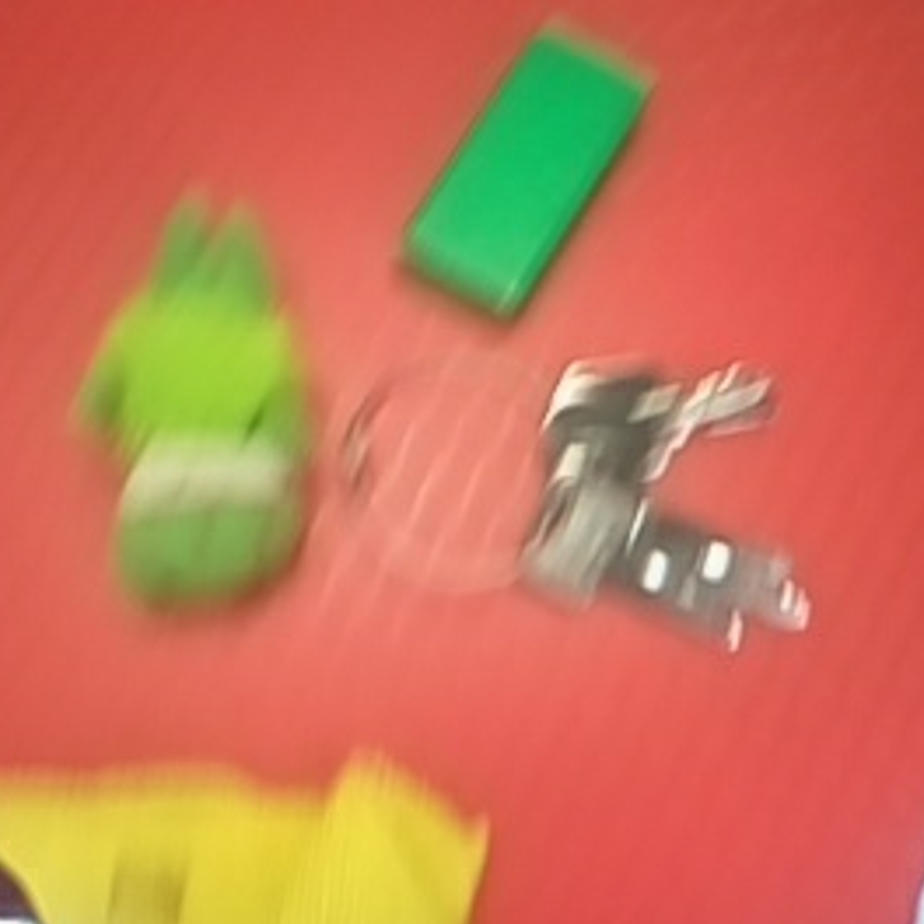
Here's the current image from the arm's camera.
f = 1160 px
[request] Which way would a fan aimed from the green block at (x=526, y=173) at the fuzzy yellow-green plush keychain push the air, right or left as seen by the camera?
[reply] left
[request] Is the x-value of the fuzzy yellow-green plush keychain larger than that of the green block at (x=526, y=173) in the image?
[reply] no
